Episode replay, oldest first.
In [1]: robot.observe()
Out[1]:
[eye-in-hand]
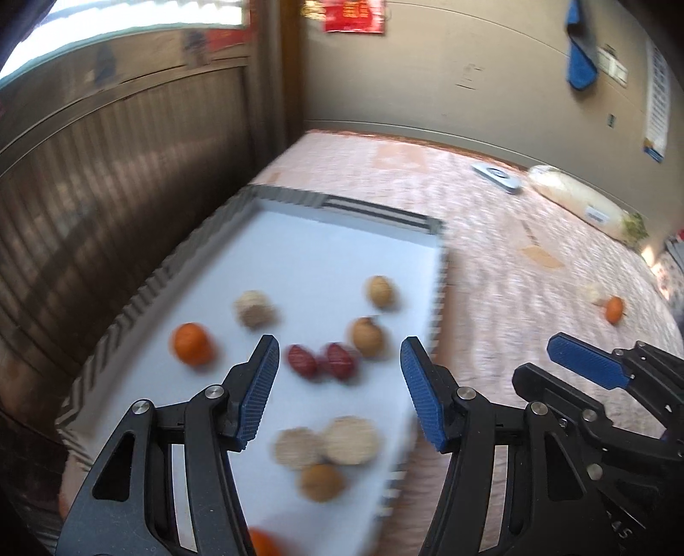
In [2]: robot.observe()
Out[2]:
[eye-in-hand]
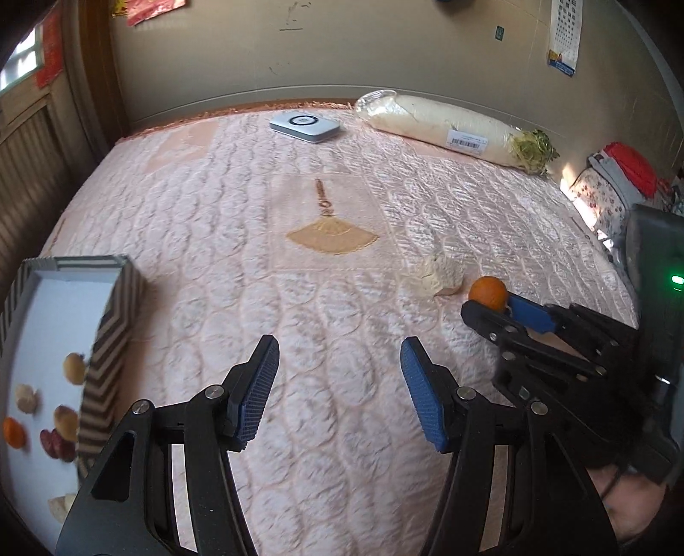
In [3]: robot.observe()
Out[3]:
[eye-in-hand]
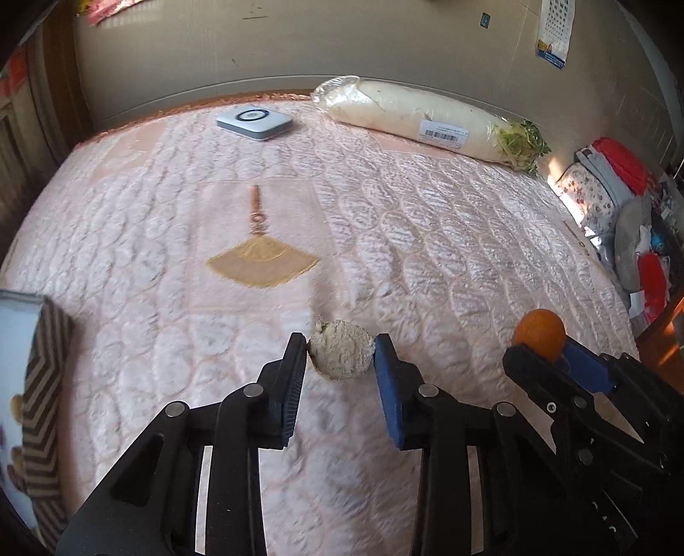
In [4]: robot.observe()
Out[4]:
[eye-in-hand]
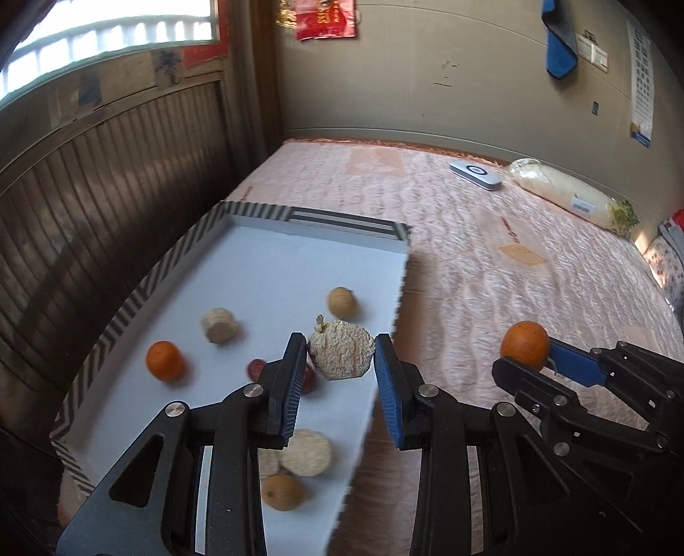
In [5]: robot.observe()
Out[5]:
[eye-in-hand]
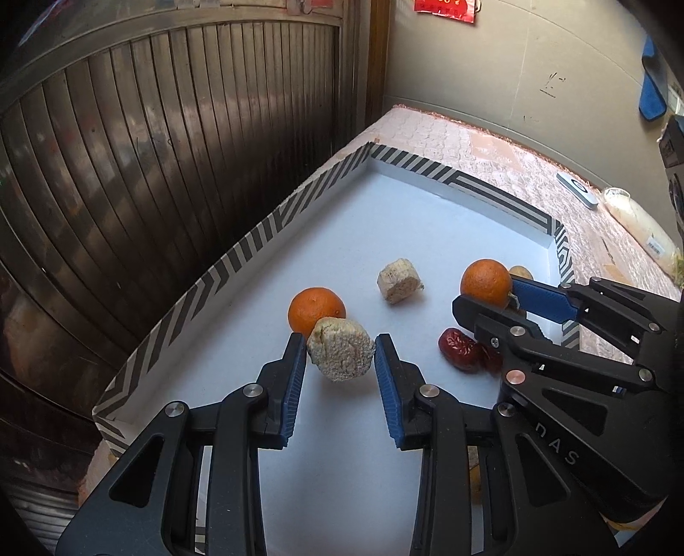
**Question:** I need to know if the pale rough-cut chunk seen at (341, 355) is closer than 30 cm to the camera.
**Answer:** Yes.

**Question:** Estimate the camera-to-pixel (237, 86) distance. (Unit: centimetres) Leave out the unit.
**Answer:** 24.2

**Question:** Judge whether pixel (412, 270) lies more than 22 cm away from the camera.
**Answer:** No.

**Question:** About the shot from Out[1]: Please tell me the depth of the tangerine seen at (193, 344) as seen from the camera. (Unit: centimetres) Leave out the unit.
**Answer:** 15.9

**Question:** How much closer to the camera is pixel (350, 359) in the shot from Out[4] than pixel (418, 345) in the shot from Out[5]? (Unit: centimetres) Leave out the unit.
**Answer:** 3.8

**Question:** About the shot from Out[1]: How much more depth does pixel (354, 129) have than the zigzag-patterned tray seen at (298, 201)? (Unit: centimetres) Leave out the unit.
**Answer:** 41.1

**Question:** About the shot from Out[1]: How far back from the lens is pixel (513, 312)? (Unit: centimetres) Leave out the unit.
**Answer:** 21.0

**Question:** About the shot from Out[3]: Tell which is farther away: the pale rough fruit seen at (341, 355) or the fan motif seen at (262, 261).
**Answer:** fan motif

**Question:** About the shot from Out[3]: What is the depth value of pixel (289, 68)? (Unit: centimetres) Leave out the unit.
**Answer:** 44.9

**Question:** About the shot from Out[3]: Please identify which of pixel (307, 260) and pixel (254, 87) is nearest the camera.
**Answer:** pixel (307, 260)

